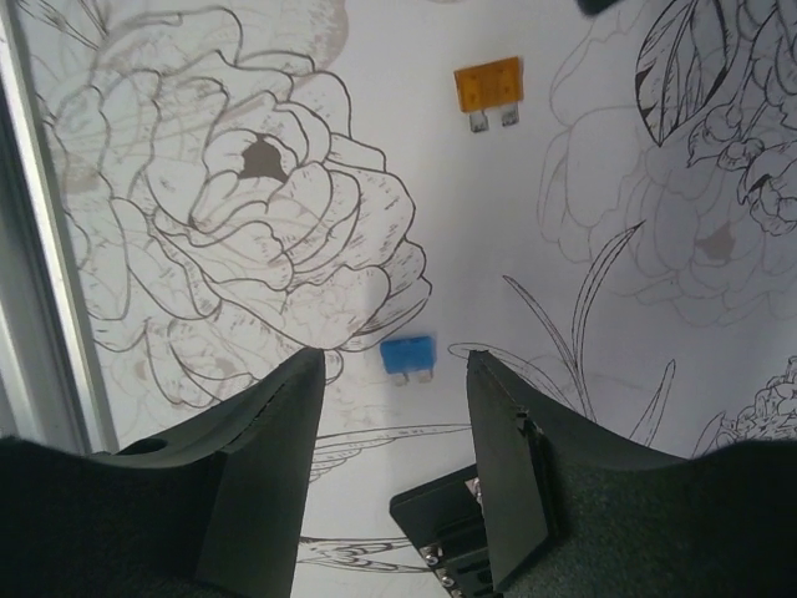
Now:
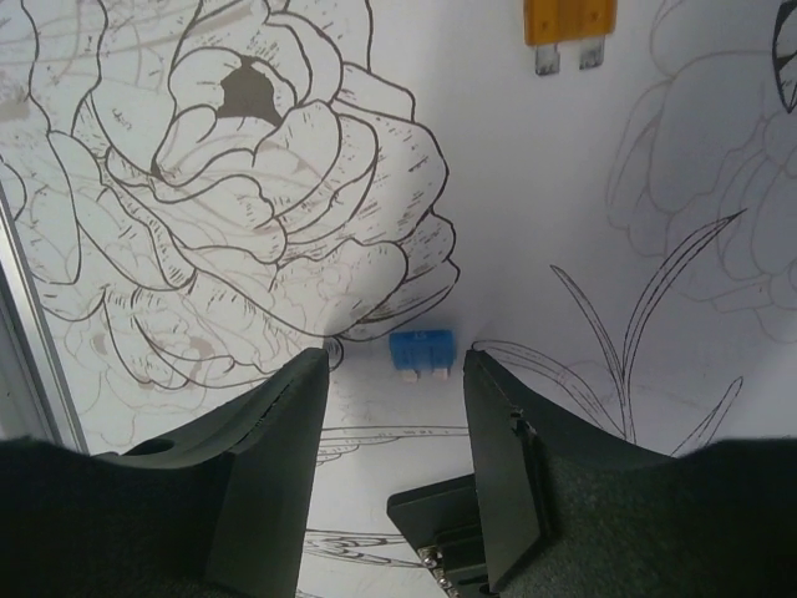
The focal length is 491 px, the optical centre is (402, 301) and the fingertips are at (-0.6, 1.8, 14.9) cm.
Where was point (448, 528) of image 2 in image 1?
[447, 523]
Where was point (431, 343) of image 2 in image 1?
[414, 349]
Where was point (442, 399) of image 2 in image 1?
[429, 399]
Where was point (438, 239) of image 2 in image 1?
[413, 261]
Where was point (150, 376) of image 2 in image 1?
[181, 397]
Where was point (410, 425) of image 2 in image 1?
[403, 426]
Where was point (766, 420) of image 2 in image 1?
[701, 397]
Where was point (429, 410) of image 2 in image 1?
[418, 410]
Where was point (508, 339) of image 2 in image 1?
[477, 340]
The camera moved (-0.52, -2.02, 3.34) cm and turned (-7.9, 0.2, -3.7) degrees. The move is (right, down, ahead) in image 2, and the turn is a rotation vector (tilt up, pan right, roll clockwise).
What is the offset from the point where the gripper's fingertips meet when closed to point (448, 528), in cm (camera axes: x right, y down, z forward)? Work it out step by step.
Match in image 1: (447, 523)
Lens distortion: small
With the camera's turn undone = (447, 523) rotated by (7.9, -0.2, 3.7) degrees = (431, 448)
Shift in y = 448 - 528 = -80 px
Pixels from centre = 448 - 301 = 147 px
Depth = (focal length · move down - pixels from centre · move ahead) / shift = (491 · (-2.02) - 147 · 3.34) / (-80) = (-991.82 - 490.98) / (-80) = -1482.8 / (-80) = 18.5 cm
Right of the camera = (x - centre x) · depth / focal length = (448 - 402) · 18.5 / 491 = 1.7 cm
Down from the camera = (y - centre y) · depth / focal length = (528 - 301) · 18.5 / 491 = 8.6 cm
From the fingertips = (right, down, depth) - fingertips = (1.7, 8.6, 18.5) - (-0.6, 1.8, 14.9) = (2.3, 6.8, 3.6) cm
Would closing now pinch that exact spot? no
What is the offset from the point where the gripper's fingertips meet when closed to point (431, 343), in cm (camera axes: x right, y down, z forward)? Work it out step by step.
Match in image 1: (414, 349)
Lens distortion: small
With the camera's turn undone = (414, 349) rotated by (7.9, -0.2, 3.7) degrees = (411, 282)
Shift in y = 282 - 343 = -61 px
Pixels from centre = 282 - 301 = -19 px
Depth = (focal length · move down - pixels from centre · move ahead) / shift = (491 · (-2.02) - (-19) · 3.34) / (-61) = (-991.82 - (-63.46)) / (-61) = -928.36 / (-61) = 15.2 cm
Right of the camera = (x - centre x) · depth / focal length = (431 - 402) · 15.2 / 491 = 0.9 cm
Down from the camera = (y - centre y) · depth / focal length = (343 - 301) · 15.2 / 491 = 1.3 cm
From the fingertips = (right, down, depth) - fingertips = (0.9, 1.3, 15.2) - (-0.6, 1.8, 14.9) = (1.5, -0.5, 0.3) cm
Would closing now pinch that exact spot? maybe
